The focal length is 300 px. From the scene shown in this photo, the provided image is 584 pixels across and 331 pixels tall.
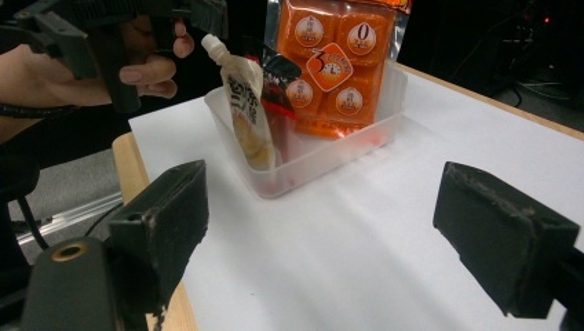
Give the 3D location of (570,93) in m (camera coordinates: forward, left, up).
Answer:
(1.483, -1.392, 0.358)

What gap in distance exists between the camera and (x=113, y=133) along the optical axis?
4.409ft

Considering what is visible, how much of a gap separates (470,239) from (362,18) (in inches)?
14.22

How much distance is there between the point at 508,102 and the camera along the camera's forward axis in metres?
1.58

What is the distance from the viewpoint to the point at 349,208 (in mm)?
333

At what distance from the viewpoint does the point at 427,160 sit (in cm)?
38.3

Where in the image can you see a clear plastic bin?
(336, 159)

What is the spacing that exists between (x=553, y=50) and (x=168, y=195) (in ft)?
7.42

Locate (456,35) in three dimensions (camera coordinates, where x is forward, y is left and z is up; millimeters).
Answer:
(1423, -791, 621)

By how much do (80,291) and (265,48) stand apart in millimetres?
302

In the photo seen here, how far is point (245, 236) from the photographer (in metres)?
0.32

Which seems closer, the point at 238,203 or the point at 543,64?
the point at 238,203

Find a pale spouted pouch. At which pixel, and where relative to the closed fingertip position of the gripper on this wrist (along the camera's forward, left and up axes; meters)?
(248, 115), offset (0.195, 0.053, 0.058)

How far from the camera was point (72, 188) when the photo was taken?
140.1cm

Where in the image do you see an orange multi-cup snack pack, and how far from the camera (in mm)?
(336,64), 391 mm

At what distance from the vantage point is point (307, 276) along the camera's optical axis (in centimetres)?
27.6

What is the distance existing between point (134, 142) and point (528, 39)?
191.9 cm

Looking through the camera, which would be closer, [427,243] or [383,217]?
[427,243]

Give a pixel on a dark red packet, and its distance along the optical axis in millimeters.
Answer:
(280, 82), 289 millimeters

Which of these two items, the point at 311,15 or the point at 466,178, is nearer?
the point at 466,178

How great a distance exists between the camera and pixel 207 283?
280mm
